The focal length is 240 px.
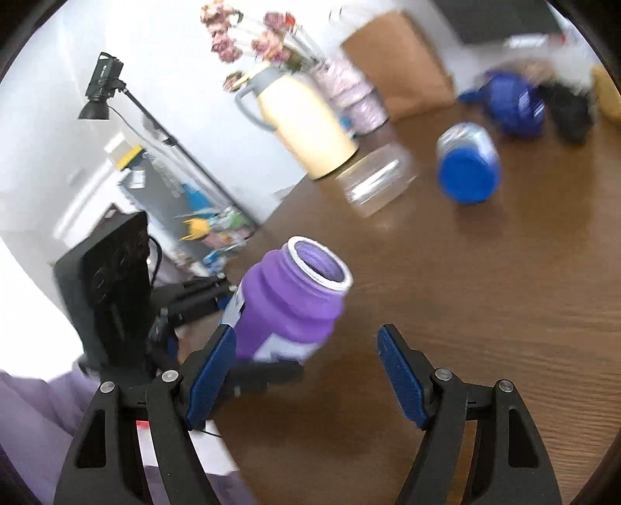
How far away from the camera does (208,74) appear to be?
2.492 feet

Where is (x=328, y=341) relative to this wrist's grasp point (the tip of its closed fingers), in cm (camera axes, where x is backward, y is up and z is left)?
(-8.4, -3.6, -1.7)

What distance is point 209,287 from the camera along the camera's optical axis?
197mm

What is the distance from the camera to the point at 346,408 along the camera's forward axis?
0.508ft

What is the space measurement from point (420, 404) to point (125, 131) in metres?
3.169

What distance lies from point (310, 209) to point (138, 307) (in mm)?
359

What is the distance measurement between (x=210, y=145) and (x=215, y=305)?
1482 millimetres

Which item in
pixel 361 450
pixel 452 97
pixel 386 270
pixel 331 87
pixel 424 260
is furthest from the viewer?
pixel 331 87

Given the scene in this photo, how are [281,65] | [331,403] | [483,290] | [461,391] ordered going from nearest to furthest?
[461,391], [483,290], [331,403], [281,65]

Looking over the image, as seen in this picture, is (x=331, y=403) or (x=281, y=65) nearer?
(x=331, y=403)

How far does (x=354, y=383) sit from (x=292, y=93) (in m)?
0.531

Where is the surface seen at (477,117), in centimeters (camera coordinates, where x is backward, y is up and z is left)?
(-29.0, 26.7, -30.8)

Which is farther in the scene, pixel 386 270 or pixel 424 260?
pixel 386 270

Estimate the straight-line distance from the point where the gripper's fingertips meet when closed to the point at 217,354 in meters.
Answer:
0.054

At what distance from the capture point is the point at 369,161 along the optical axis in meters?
0.277

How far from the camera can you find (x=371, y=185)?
0.902ft

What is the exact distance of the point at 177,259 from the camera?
2.780m

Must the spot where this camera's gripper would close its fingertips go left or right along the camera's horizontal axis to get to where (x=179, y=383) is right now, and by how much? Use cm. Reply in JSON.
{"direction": "left", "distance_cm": 4.9}

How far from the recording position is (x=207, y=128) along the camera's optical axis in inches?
45.25

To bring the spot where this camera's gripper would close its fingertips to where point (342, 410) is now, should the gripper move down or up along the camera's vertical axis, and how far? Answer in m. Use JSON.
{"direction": "down", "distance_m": 0.075}

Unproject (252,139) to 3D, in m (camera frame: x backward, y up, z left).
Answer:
(-1.058, 0.620, 0.283)

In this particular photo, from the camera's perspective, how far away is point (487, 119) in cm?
26.6

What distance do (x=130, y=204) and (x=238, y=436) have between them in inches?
115.43

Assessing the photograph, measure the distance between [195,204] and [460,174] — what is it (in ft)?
8.413

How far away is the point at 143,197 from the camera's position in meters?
2.066

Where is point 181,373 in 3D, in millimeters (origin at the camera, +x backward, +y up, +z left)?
(-76, -43, 50)

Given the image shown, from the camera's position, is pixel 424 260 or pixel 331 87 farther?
pixel 331 87
